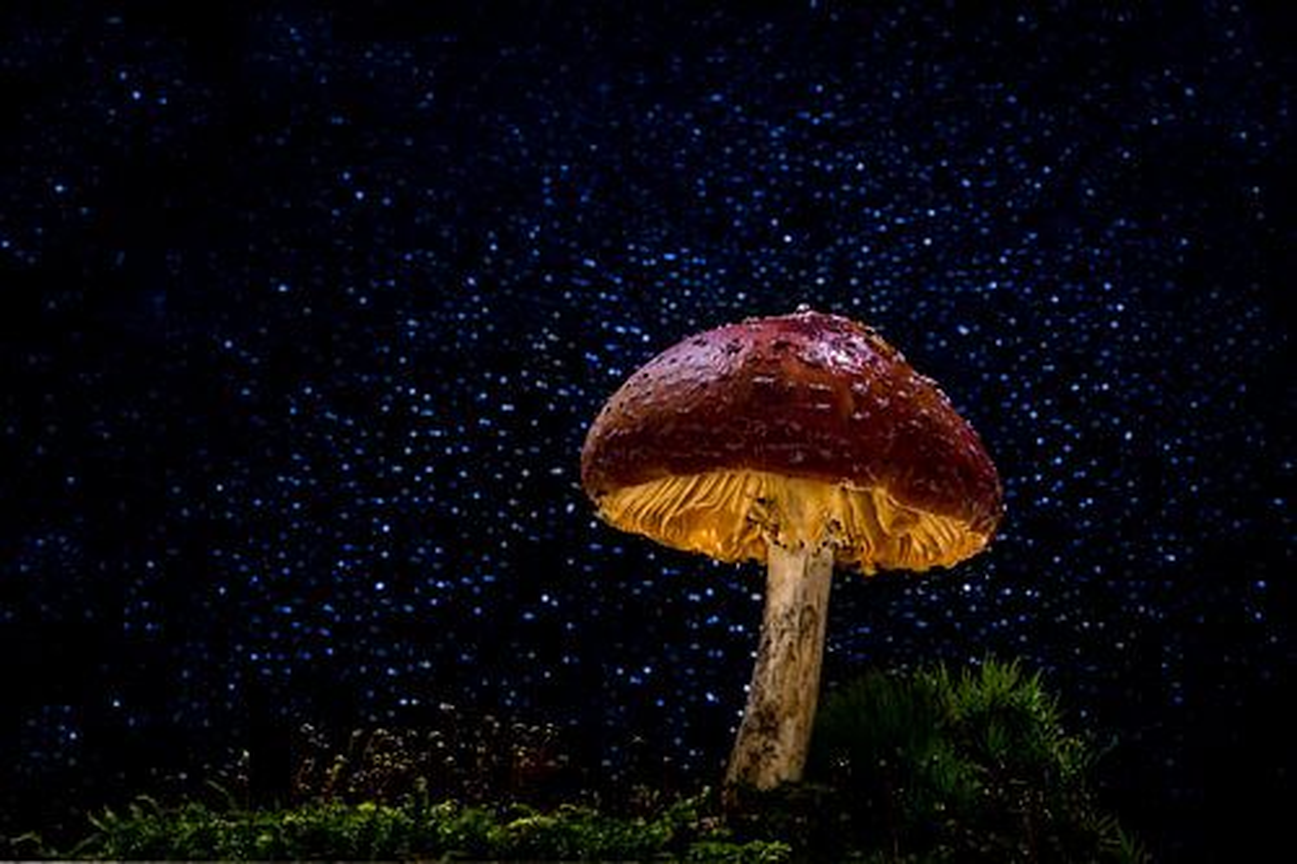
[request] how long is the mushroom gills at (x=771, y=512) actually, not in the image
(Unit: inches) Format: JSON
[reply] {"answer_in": 3.5}
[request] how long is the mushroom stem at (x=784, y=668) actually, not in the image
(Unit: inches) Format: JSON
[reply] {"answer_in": 2.1}
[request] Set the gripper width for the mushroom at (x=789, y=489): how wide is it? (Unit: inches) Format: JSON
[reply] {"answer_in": 3.6}
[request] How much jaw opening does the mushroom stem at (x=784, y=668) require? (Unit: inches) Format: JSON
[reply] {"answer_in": 0.5}
